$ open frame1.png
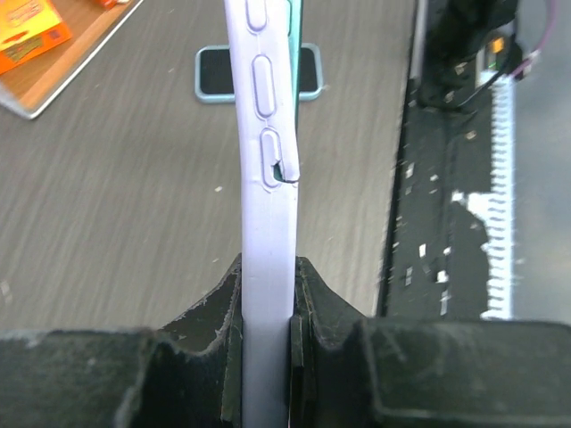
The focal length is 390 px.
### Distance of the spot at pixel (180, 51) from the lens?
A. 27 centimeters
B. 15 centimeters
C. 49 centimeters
C

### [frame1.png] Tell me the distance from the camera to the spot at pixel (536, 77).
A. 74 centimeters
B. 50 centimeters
B

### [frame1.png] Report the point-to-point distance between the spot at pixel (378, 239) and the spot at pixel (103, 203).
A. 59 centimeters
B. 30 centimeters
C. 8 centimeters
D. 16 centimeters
B

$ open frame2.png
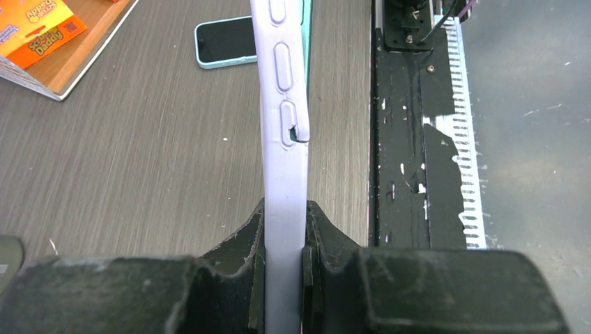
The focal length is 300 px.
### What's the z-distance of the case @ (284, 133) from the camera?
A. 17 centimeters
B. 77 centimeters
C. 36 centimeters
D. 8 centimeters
D

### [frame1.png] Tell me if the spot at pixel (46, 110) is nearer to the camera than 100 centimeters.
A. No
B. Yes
B

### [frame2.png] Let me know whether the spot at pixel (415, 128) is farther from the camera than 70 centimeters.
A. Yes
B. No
B

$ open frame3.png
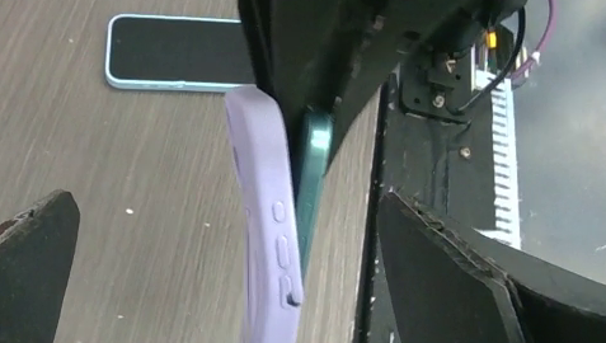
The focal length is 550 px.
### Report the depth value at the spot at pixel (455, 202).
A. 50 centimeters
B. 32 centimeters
A

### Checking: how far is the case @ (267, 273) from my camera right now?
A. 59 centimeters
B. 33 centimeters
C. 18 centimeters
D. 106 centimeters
C

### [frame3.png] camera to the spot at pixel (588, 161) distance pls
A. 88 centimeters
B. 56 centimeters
B

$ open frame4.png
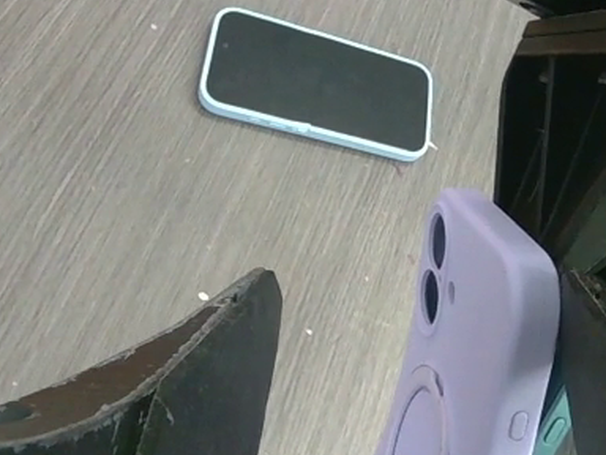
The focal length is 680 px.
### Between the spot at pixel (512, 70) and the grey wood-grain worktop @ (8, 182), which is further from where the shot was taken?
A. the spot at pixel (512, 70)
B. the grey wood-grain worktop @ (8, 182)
B

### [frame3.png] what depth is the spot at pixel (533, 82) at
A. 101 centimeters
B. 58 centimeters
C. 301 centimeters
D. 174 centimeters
B

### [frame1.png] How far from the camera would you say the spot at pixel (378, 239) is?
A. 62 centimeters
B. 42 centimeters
B

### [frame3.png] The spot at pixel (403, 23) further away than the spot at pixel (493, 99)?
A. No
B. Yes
A

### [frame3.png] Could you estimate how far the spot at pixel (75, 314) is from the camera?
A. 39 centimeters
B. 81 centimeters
A

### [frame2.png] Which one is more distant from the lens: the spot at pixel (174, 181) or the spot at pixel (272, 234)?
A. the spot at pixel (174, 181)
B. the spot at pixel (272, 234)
A

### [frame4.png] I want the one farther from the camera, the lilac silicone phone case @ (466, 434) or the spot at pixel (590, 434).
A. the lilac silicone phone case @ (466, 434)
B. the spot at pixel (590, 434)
A

